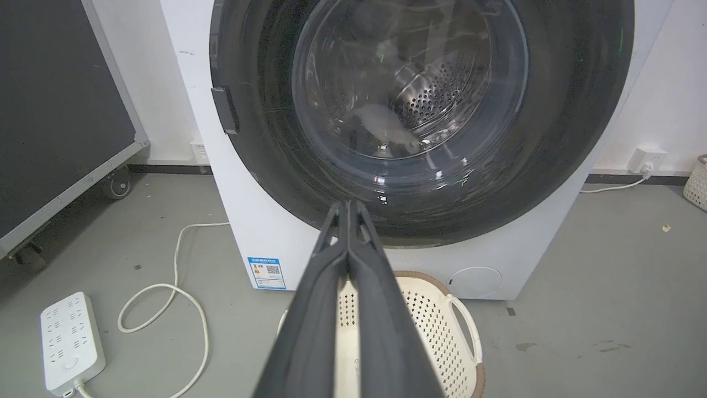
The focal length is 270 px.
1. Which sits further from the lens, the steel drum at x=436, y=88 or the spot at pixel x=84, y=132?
the spot at pixel x=84, y=132
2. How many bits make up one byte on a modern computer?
Eight bits
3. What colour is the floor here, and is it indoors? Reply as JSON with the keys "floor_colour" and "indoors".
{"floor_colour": "grey", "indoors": true}
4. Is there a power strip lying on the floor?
Yes, a white power strip is on the floor at the left.
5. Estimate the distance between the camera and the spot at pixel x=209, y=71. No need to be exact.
about 14 inches
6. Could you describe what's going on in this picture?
A dark gripper points toward a white front-loading washing machine with a big round dark-rimmed door. A cream basket with holes sits on the grey floor in front of it, and a white power strip with a looping cord lies to the left. A dark panel on wheels stands at the left edge, and another basket is partly visible at the right.
